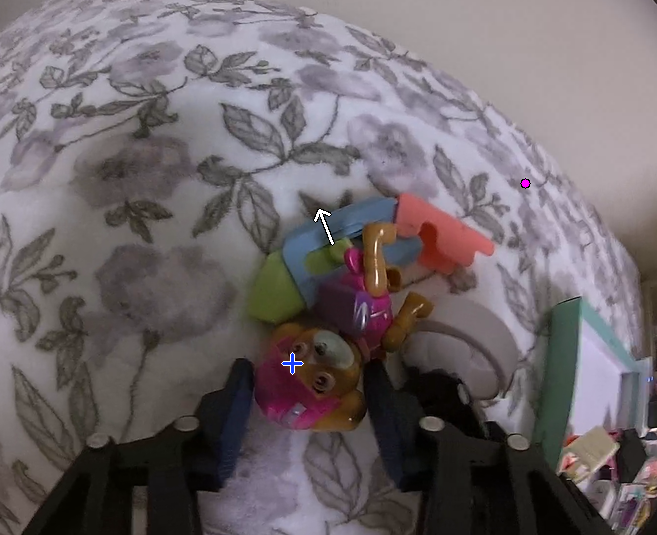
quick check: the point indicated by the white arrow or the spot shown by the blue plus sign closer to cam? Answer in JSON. {"answer": "spot shown by the blue plus sign"}
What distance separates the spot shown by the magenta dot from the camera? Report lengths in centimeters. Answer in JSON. {"answer_cm": 24.2}
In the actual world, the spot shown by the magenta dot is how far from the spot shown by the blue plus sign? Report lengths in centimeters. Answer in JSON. {"answer_cm": 27.6}
